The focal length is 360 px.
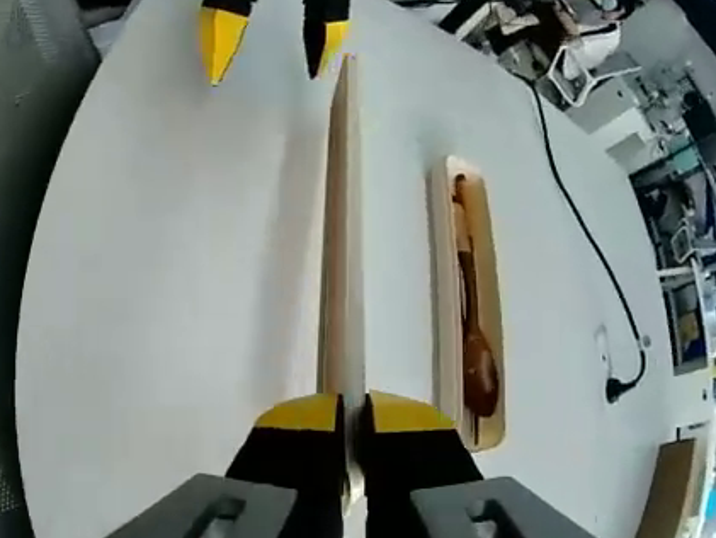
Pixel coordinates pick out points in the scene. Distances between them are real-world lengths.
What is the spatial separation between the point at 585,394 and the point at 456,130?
350 millimetres

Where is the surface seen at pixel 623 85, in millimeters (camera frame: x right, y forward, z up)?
(2407, 2245, 1546)

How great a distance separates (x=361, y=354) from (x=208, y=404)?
0.315 ft

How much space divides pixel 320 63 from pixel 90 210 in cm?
18.1

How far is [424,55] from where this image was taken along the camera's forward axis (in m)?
0.382

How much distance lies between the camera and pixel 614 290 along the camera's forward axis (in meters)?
0.491

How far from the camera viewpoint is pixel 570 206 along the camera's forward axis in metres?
0.469

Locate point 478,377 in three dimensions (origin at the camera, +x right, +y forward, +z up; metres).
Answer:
(0.085, 0.238, -0.078)

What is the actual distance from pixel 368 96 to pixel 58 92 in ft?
0.935

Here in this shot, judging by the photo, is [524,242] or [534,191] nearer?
[524,242]

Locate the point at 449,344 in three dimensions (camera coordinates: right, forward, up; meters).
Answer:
(0.063, 0.240, -0.053)

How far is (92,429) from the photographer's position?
0.128 metres

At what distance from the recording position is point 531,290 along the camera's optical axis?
0.343m

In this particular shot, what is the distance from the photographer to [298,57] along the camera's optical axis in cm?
27.0

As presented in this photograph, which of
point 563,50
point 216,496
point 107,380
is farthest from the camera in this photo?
point 563,50

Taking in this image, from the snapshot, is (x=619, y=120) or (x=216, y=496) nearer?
(x=216, y=496)

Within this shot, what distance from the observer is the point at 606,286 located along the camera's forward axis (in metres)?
0.469

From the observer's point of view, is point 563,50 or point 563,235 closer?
point 563,235

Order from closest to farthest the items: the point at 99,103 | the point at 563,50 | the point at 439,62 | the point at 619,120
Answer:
the point at 99,103, the point at 439,62, the point at 563,50, the point at 619,120

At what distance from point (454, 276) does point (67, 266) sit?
0.810 ft

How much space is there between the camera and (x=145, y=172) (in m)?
0.179

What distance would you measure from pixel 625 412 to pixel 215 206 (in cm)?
61.5

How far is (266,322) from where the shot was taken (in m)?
0.195
